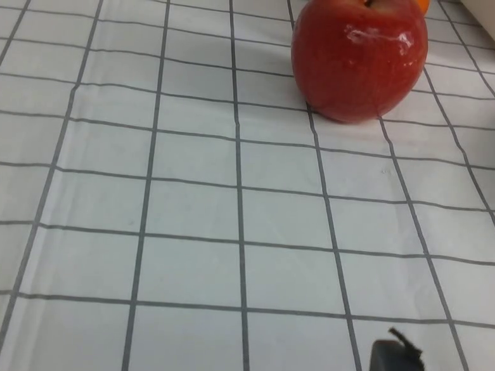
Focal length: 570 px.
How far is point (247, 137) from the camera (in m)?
0.312
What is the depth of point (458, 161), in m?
0.334
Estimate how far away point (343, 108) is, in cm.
32.0
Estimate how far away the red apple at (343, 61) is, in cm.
30.4
